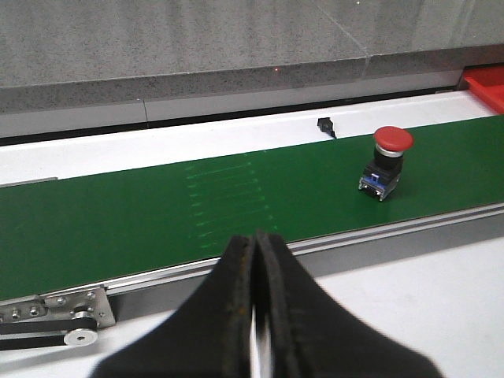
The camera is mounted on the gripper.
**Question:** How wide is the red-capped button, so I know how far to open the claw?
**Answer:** 3.6 cm

